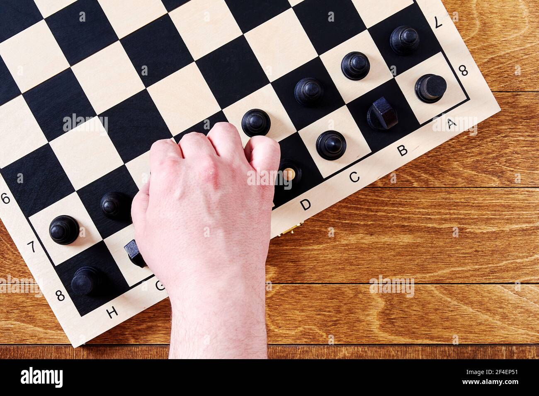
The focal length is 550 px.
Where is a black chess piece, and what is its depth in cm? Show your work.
Position in the image: (382, 115)
Opposite edges: (375, 102), (388, 129)
Apparent span = sqrt((388 - 375)^2 + (129 - 102)^2) = 30 px
Real span: about 2.1 cm
Distance = focal length * real span / apparent span = 550 * 2.1 / 30 = 38.5 cm
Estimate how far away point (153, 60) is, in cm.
40.0
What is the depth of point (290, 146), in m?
0.40
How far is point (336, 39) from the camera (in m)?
0.40
